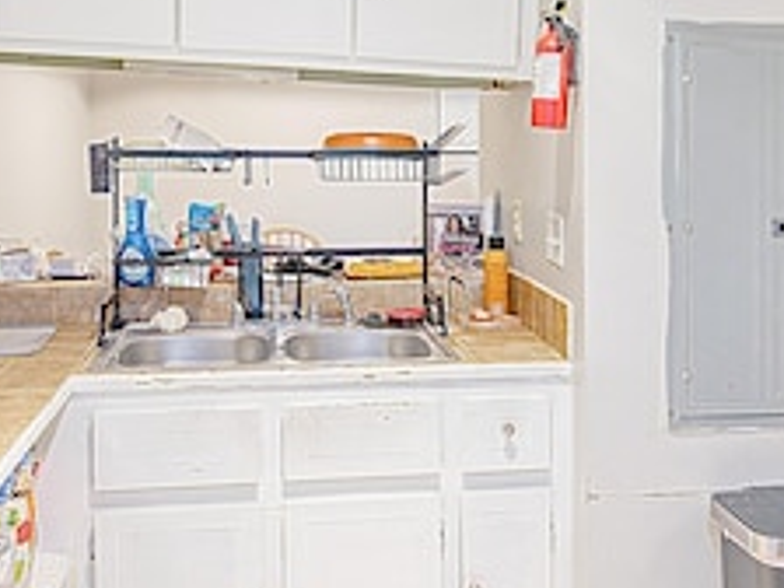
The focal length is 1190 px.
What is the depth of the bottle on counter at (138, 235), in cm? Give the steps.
Edges: (139, 194), (135, 287)
Real size ~ 25.4 cm
Size in pixels = sqrt((139 - 135)**2 + (287 - 194)**2) = 93 px
Depth = focal length * real size / size in pixels = 1190 * 25.4 / 93 = 325.0 cm
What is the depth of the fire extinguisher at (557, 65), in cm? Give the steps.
Edges: (558, 0), (551, 131)
Real size ~ 31.2 cm
Size in pixels = sqrt((558 - 551)**2 + (131 - 0)**2) = 131 px
Depth = focal length * real size / size in pixels = 1190 * 31.2 / 131 = 283.4 cm
